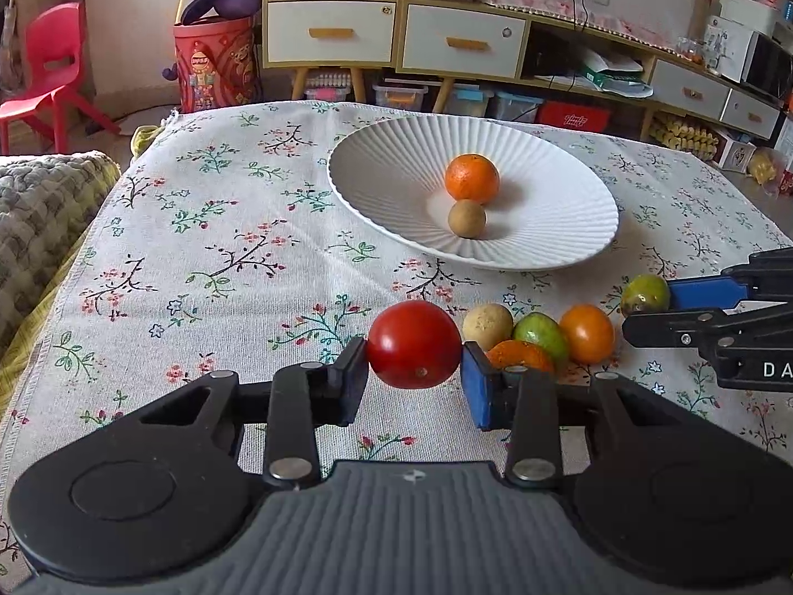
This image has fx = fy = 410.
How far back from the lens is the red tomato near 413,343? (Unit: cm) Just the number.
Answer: 14.0
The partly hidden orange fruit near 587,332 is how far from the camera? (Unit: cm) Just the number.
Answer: 20.5
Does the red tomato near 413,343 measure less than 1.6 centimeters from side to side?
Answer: no
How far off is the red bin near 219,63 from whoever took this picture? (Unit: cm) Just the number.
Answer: 101.4
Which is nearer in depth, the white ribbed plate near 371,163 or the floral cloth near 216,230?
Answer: floral cloth
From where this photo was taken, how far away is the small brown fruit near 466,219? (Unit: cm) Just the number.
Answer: 27.1
